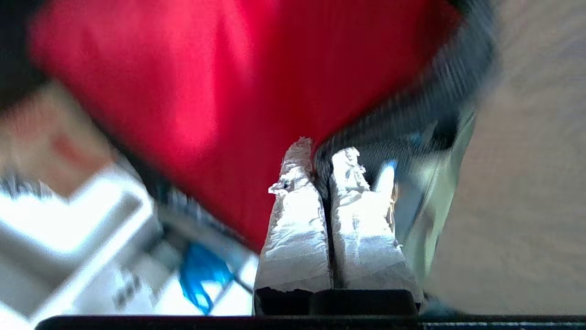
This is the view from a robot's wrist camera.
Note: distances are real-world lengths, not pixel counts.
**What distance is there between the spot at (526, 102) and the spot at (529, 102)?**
0.2 cm

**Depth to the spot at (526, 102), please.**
Roughly 21.3 cm.

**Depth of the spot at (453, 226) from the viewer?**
34.1 cm, roughly.

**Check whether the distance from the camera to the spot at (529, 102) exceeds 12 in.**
No.

